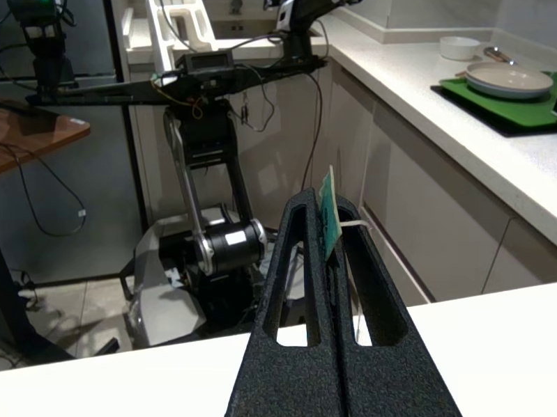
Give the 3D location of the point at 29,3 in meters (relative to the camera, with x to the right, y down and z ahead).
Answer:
(-0.416, -0.343, 0.778)

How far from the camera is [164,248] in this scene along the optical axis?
1.503m

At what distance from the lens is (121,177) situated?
63.44 inches

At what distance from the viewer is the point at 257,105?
157.1cm

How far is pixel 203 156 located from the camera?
4.106 ft

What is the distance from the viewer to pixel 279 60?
1.358 m

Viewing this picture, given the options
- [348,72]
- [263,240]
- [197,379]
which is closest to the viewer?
[197,379]

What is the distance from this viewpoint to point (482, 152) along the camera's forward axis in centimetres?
83.6

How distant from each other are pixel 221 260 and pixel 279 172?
0.665m

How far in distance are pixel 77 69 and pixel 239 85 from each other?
1.730 feet

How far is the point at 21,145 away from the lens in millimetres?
919

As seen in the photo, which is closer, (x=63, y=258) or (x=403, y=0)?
(x=403, y=0)

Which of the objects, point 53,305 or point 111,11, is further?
point 53,305

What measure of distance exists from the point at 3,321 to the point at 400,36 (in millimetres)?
1471

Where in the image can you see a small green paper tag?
(329, 213)

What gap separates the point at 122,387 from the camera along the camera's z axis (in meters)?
0.403

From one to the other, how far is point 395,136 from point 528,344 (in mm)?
781

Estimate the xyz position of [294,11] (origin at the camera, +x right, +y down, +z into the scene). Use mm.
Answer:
(44, -533, 1259)
